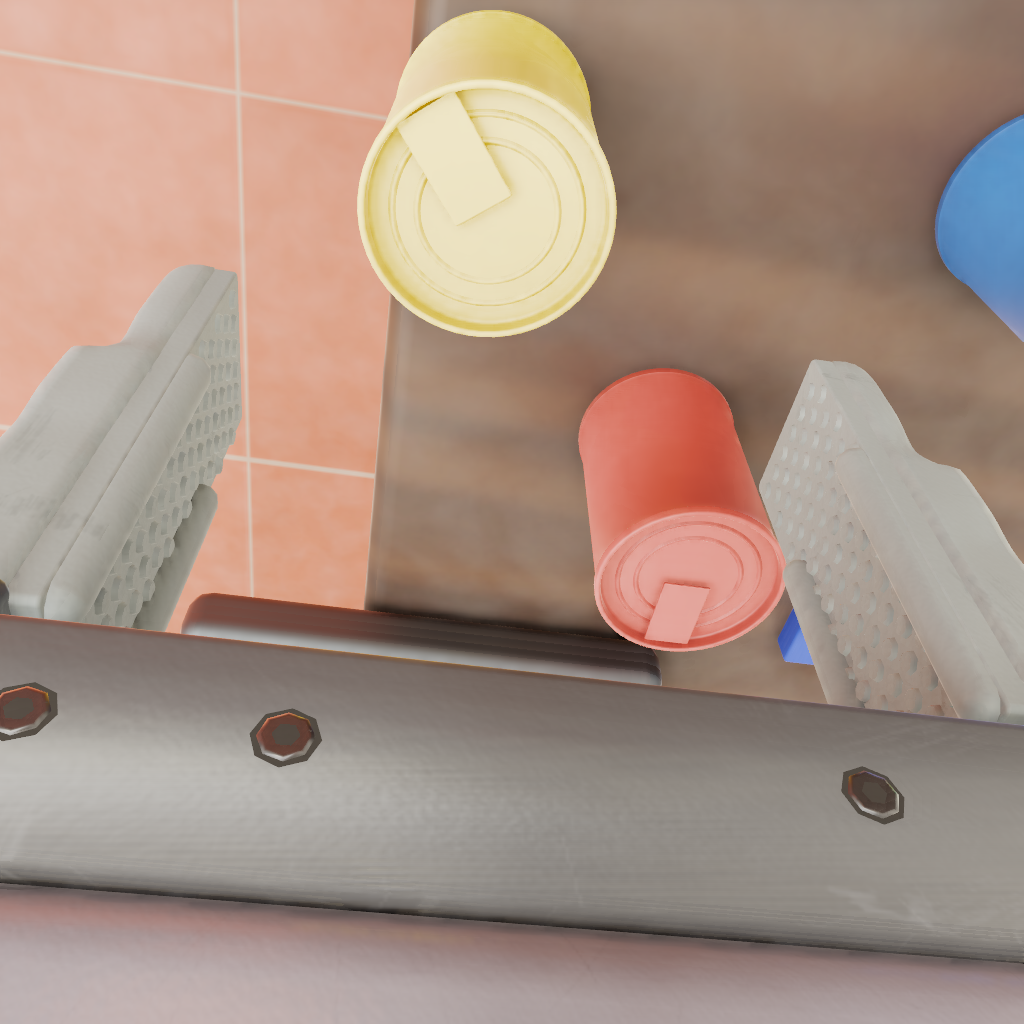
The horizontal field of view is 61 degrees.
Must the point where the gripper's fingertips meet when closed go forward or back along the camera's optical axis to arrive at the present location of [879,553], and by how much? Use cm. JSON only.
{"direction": "back", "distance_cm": 3.9}

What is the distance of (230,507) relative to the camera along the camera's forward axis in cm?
133.0

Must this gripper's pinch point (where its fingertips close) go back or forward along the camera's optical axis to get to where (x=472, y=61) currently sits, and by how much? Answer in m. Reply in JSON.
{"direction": "forward", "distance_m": 0.036}

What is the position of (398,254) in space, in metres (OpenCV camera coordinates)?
(-0.025, -0.058, 0.197)

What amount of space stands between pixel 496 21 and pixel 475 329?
0.09 meters

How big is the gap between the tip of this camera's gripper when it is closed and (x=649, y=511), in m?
0.10

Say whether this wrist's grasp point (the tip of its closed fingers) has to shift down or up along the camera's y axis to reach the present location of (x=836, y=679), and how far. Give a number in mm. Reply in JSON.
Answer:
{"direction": "down", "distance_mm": 45}

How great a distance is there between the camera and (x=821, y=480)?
139mm

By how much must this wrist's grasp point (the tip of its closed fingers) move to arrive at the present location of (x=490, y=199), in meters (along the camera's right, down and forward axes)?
(-0.006, -0.045, 0.035)

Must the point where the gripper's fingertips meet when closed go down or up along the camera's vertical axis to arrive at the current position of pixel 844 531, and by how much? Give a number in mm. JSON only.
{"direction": "down", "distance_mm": 24}

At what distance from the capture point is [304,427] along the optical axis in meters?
1.24

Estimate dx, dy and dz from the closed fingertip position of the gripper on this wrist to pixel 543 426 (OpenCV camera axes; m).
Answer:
(0.010, -0.009, 0.163)

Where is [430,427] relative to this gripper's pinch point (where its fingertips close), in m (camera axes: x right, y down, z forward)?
(-0.031, -0.009, 0.163)

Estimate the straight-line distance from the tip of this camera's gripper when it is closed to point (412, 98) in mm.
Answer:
74

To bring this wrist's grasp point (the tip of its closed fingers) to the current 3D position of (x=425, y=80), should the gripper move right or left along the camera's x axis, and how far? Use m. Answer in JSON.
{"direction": "left", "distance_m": 0.020}

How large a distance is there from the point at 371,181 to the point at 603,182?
0.05 metres

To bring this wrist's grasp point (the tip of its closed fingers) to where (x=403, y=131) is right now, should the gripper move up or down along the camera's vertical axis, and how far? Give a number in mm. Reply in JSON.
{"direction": "up", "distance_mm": 56}

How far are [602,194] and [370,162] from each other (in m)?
0.05

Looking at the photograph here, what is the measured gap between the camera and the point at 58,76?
0.96 meters

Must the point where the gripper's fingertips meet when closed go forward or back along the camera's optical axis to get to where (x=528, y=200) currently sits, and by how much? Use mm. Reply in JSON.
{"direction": "forward", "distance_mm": 37}
